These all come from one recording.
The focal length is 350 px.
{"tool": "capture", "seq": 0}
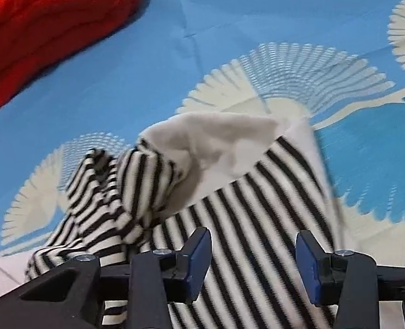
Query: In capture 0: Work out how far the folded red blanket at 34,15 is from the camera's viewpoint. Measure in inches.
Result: 22.8
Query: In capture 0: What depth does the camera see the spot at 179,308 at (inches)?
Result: 10.9
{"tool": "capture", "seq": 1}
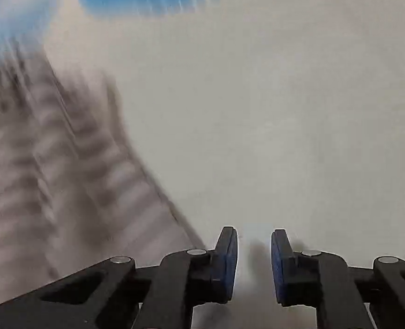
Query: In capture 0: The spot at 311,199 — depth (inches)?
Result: 10.7
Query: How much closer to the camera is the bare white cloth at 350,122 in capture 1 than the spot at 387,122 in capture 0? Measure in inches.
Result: 3.1
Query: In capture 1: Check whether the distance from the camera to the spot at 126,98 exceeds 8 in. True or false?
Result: True
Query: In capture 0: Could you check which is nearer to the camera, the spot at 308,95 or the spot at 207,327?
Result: spot at 207,327
